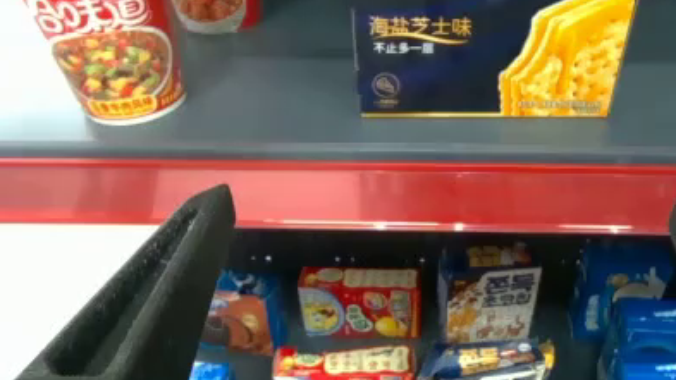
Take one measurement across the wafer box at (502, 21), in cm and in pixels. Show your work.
Real size ≈ 16.0 cm
Opposite edges: (352, 20), (631, 23)
Apparent size = √((631 − 352)² + (23 − 20)²) = 279 px
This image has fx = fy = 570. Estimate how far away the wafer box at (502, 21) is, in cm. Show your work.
Depth = focal length × real size ÷ apparent size = 570 × 16.0 ÷ 279 = 32.7 cm
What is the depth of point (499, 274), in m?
0.576
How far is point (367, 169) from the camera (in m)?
0.330
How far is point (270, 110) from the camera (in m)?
0.371
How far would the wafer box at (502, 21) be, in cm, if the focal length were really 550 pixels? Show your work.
Depth = focal length × real size ÷ apparent size = 550 × 16.0 ÷ 279 = 31.5 cm
